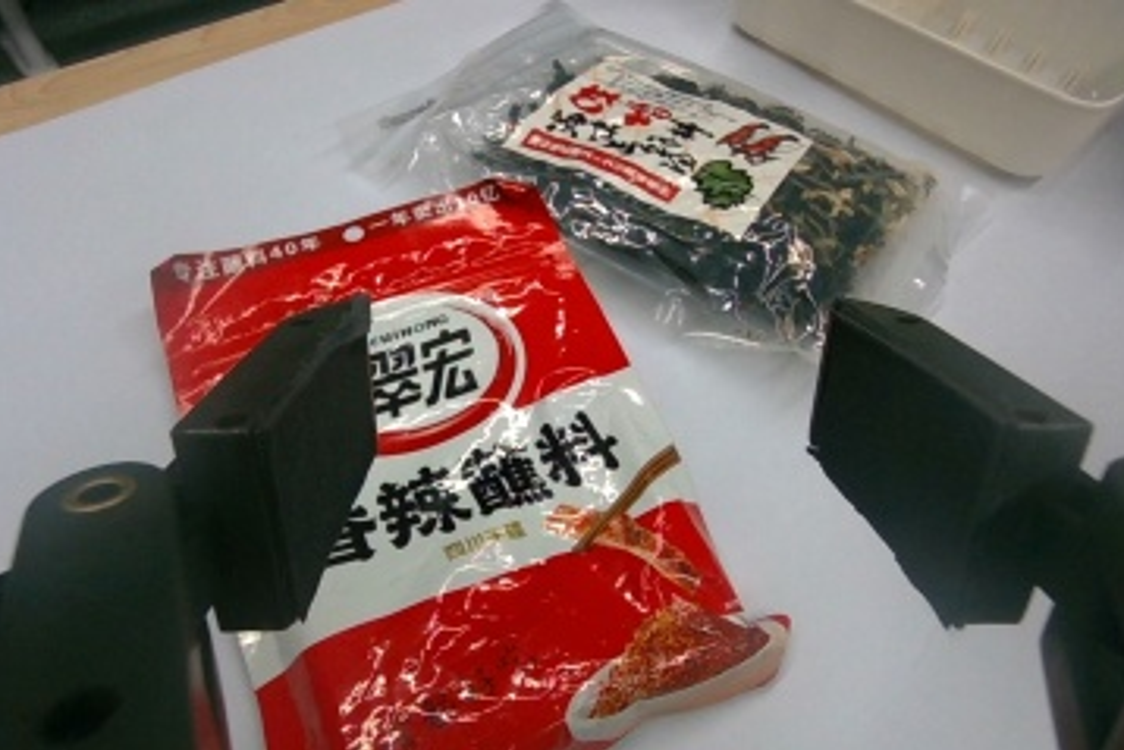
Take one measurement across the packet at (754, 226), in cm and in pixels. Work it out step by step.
True size ≈ 26.5 cm
Edge pixels: (438, 82), (926, 305)
Size in pixels = √((926 - 438)² + (305 - 82)²) = 537 px
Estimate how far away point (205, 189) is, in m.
0.31
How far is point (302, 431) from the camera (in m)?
0.08
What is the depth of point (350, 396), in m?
0.10
